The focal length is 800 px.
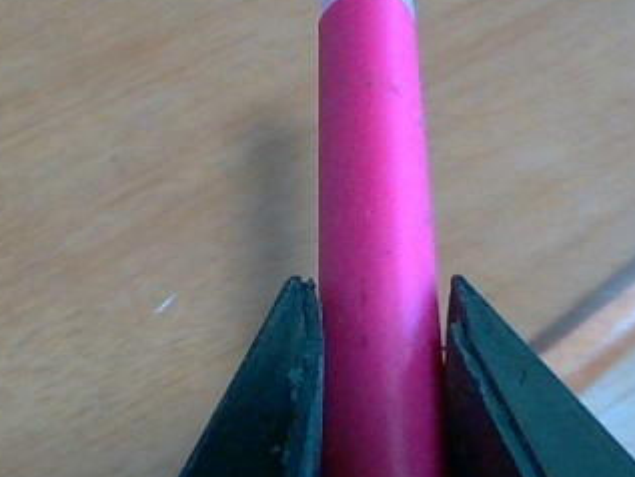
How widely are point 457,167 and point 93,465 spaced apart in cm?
11.5

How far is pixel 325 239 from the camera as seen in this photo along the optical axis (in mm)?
105

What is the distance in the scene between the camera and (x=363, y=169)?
4.25 inches

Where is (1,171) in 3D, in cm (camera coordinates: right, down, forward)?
(-8.8, -1.9, 21.9)

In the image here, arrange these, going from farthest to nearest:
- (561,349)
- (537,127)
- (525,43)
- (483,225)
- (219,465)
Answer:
1. (525,43)
2. (537,127)
3. (483,225)
4. (561,349)
5. (219,465)

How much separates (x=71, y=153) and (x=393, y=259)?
148 millimetres

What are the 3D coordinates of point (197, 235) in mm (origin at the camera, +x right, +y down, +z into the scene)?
(-31, -1, 203)

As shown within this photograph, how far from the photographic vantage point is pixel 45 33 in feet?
0.843

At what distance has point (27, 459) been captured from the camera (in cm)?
16.9

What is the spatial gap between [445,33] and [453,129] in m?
0.043

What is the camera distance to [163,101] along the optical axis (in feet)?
0.770

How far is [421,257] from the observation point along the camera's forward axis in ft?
0.333

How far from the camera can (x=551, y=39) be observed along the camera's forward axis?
9.66 inches

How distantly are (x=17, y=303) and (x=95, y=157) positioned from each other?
0.049m

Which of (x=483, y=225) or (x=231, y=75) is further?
(x=231, y=75)

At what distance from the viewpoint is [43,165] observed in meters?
0.219

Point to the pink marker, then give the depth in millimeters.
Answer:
(375, 247), 101 millimeters

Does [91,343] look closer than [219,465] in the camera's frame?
No
